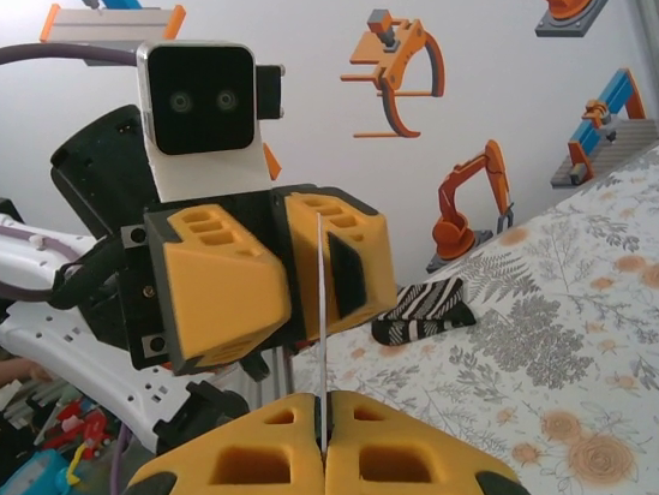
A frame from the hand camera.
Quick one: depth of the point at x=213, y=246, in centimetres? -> Depth: 14.2 centimetres.
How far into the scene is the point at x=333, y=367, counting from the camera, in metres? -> Roughly 0.651 metres from the viewpoint.
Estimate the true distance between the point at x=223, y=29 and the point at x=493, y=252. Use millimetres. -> ~484 millimetres
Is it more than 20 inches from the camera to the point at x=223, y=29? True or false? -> True
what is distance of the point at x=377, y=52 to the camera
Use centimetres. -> That's 67.0 centimetres.
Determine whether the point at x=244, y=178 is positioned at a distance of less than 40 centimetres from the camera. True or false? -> True
